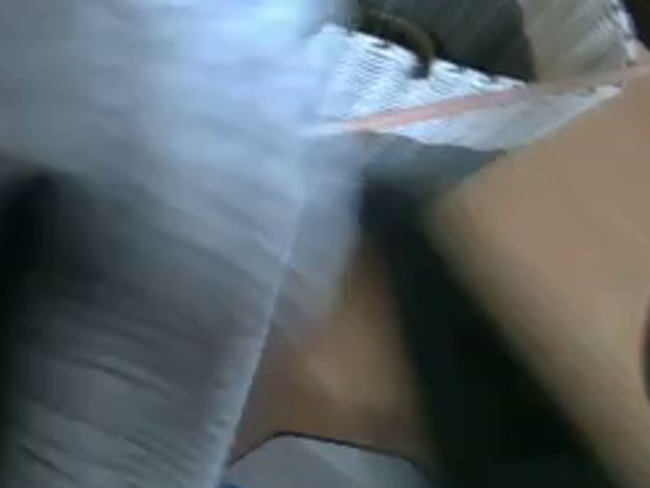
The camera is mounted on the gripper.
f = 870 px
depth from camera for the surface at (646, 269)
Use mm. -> Its depth is about 1428 mm.
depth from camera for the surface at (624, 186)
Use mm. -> Its depth is about 1481 mm.
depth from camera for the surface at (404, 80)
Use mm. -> Its depth is about 911 mm.
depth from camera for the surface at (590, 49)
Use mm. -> Its depth is about 1052 mm.
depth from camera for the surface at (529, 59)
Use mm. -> Its depth is about 1155 mm.
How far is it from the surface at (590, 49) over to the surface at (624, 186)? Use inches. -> Roughly 18.8 in.
